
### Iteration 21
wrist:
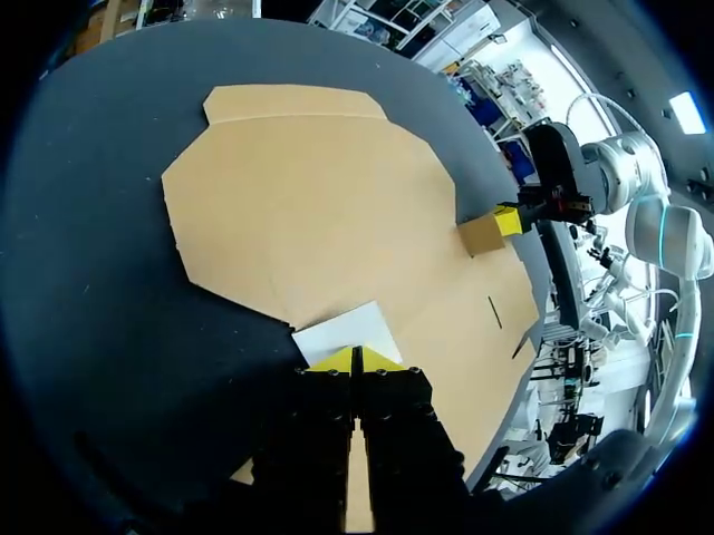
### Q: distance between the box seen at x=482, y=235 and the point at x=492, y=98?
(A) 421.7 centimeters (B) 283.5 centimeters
(A) 421.7 centimeters

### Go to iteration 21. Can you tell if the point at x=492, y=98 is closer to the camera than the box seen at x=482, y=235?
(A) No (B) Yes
(A) No

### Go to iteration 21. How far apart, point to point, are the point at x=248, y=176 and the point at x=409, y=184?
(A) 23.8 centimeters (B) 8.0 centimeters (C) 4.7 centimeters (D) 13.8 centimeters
(D) 13.8 centimeters


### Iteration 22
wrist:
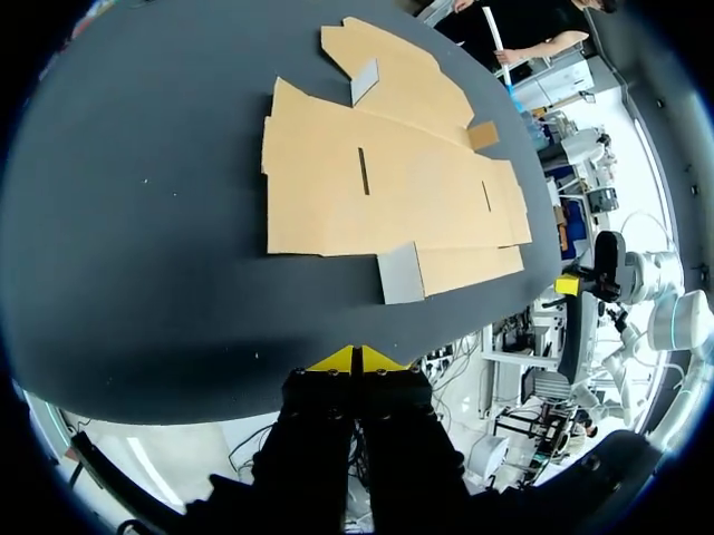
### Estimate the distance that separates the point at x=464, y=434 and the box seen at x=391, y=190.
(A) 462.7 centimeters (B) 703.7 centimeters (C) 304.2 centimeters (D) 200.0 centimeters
(D) 200.0 centimeters

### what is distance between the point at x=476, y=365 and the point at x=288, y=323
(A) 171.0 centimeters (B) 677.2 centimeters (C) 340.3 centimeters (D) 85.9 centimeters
(A) 171.0 centimeters

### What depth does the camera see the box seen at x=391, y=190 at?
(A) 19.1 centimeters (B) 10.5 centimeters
(A) 19.1 centimeters

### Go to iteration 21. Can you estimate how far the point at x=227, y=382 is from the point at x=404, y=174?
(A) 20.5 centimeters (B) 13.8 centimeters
(A) 20.5 centimeters


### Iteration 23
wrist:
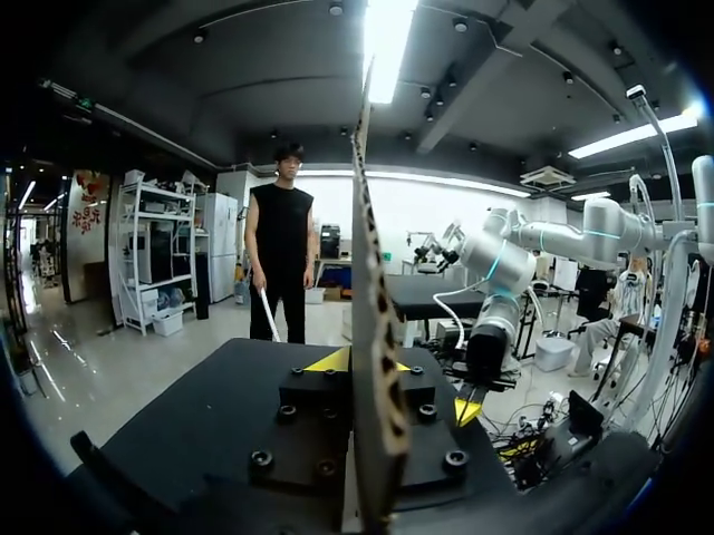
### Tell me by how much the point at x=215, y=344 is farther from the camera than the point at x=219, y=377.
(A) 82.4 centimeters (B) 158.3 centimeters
(B) 158.3 centimeters

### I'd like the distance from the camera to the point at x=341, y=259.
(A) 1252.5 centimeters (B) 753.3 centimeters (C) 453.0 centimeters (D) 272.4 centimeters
(C) 453.0 centimeters


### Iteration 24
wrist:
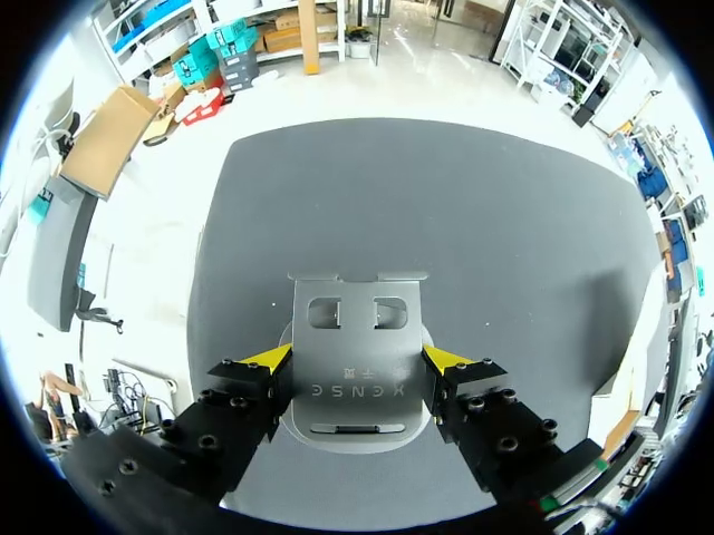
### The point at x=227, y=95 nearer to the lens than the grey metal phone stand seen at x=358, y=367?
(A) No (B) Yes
(A) No

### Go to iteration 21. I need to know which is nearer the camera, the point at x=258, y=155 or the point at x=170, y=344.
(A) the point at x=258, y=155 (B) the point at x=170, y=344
(B) the point at x=170, y=344

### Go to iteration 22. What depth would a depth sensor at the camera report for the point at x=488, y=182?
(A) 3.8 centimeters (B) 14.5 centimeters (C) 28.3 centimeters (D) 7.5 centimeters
(C) 28.3 centimeters

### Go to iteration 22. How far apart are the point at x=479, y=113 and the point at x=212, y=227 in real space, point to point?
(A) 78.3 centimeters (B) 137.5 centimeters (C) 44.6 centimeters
(C) 44.6 centimeters

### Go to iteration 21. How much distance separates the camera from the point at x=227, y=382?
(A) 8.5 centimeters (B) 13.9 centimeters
(A) 8.5 centimeters

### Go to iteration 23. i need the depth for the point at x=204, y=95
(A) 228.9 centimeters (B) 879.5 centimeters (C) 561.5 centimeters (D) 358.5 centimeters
(A) 228.9 centimeters

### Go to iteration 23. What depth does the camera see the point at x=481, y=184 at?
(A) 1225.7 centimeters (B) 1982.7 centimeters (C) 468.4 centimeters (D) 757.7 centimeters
(C) 468.4 centimeters

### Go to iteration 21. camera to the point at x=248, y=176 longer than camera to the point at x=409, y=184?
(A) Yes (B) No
(B) No

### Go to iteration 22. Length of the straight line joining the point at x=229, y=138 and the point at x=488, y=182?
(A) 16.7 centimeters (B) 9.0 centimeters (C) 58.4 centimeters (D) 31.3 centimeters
(D) 31.3 centimeters

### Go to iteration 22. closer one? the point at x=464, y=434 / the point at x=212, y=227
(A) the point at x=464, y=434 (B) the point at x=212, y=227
(B) the point at x=212, y=227

